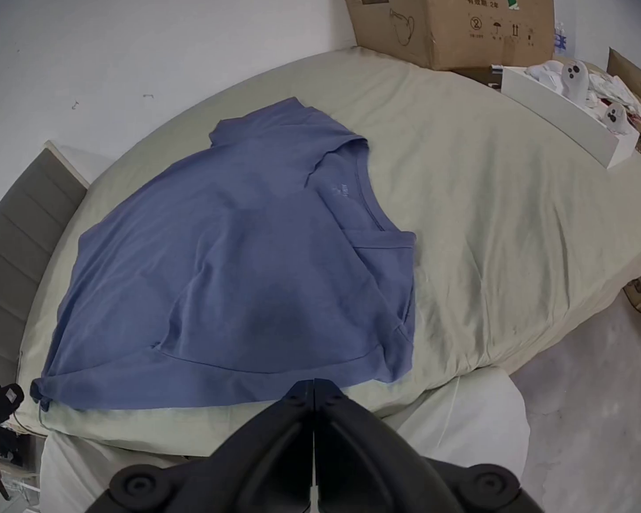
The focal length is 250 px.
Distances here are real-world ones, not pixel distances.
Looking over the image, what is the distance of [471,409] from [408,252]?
0.140 meters

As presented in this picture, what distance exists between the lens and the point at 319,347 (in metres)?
0.187

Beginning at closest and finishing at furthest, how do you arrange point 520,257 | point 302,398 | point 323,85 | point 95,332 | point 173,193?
point 302,398
point 520,257
point 95,332
point 173,193
point 323,85

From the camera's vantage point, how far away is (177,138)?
0.636 meters

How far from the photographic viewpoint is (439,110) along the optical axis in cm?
35.5

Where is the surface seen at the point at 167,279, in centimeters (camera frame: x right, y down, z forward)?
(-19.2, 2.6, 27.4)

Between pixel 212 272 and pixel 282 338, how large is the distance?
11.0 cm

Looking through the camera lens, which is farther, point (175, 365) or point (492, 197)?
point (492, 197)

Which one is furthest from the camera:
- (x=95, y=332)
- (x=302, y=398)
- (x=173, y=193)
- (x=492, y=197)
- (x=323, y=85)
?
(x=323, y=85)

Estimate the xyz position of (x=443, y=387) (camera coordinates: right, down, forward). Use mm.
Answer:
(96, 98, 160)

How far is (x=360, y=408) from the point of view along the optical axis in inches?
3.03

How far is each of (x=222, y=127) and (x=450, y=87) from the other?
50.1 centimetres

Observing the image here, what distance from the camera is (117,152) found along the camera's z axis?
916 millimetres

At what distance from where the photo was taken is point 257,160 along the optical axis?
36.8 centimetres

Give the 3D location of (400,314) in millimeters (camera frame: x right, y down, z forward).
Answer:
(62, 44, 185)

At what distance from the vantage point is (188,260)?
0.934 ft

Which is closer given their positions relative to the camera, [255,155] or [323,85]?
[255,155]

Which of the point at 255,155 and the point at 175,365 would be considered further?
the point at 255,155

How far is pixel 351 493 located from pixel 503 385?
0.537 ft

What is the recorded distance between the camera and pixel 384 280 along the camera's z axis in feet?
0.670

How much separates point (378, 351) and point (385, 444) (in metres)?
0.122

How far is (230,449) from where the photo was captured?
0.053m

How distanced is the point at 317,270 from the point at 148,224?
342 millimetres
